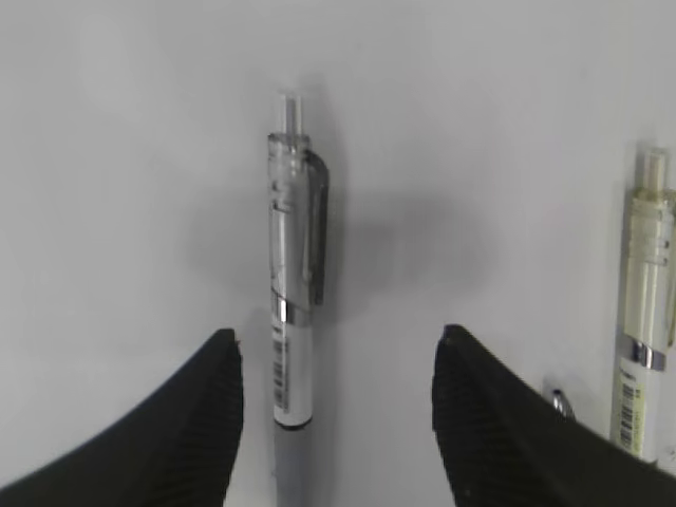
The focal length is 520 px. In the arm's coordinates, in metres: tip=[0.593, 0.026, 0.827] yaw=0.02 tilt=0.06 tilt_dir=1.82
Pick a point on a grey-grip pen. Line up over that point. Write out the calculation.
Grey-grip pen: at (292, 306)
Spot straight below the gripper: (334, 280)
Gap right in the image ≈ -0.011 m
Gap up in the image ≈ -0.004 m
Image right, in the arm's axes = (cos(yaw), sin(yaw)) = (cos(0.02), sin(0.02)) = (1.000, 0.020)
Image up, in the arm's axes = (-sin(yaw), cos(yaw)) = (-0.020, 1.000)
Move = gap right × image right + gap up × image up = -0.011 × (1.000, 0.020) + (-0.004) × (-0.020, 1.000) = (-0.011, -0.004) m
Goal = tip + move = (0.593, 0.026) + (-0.011, -0.004) = (0.582, 0.022) m
Distance to move = √((-0.011)² + (-0.004)²) = 0.012 m
Lined up to begin with (within 0.02 m)? 0.012 < 0.02, so yes
